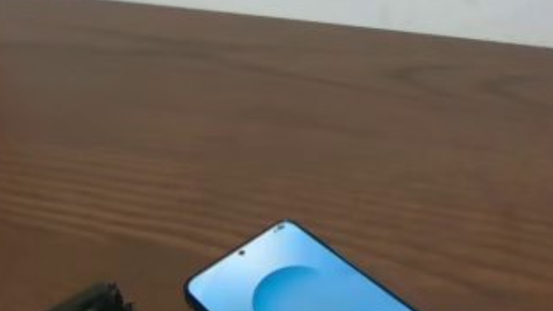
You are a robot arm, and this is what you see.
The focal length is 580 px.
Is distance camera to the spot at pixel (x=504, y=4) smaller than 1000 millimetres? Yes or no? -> Yes
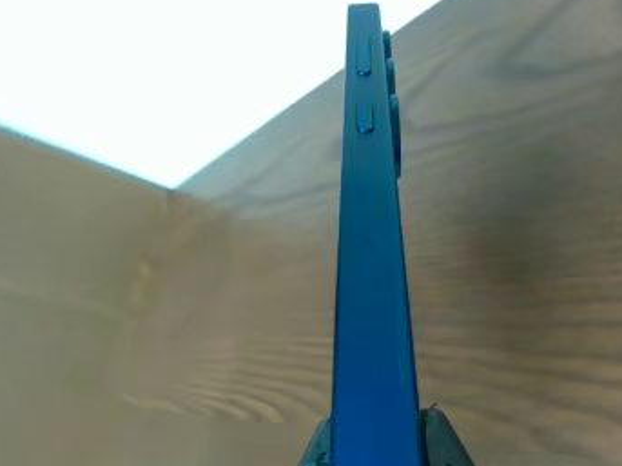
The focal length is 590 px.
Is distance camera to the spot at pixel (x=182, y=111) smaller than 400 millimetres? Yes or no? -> No
